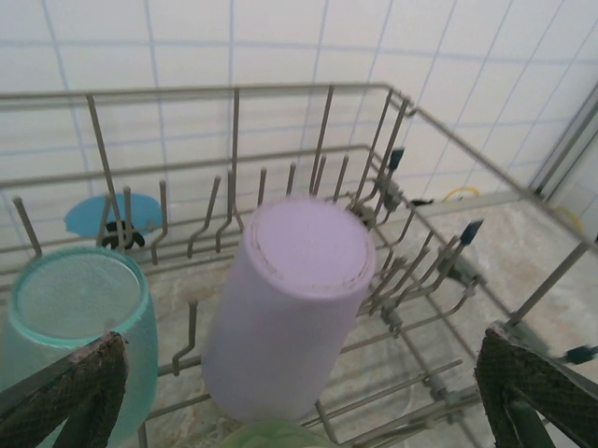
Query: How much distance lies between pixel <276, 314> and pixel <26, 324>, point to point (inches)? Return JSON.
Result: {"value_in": 3.9}
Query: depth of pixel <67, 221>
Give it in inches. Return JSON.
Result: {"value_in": 13.6}
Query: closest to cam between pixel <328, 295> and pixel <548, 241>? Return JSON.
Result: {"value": "pixel <328, 295>"}
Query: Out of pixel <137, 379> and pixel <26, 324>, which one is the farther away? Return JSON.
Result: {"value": "pixel <137, 379>"}
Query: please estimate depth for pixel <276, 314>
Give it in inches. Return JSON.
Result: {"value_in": 6.2}
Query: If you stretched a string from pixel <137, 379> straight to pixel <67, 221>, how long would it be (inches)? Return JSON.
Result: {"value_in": 8.9}
